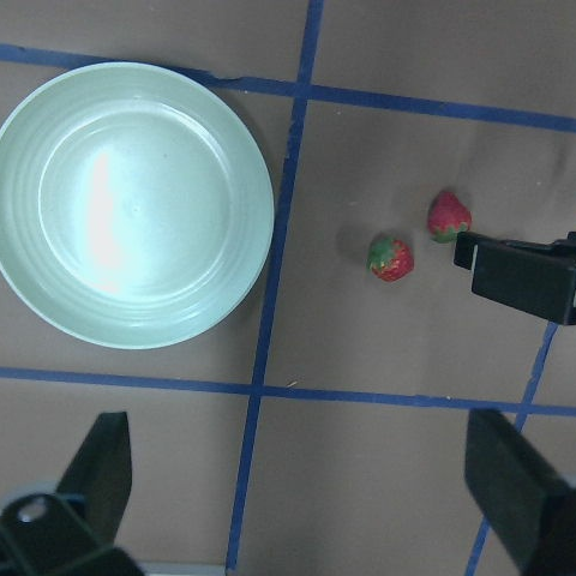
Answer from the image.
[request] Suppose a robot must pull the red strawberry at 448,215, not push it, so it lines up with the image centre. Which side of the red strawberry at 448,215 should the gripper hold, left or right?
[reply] left
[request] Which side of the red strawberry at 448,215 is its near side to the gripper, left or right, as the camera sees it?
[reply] left
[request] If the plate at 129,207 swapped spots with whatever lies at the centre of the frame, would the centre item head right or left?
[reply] left
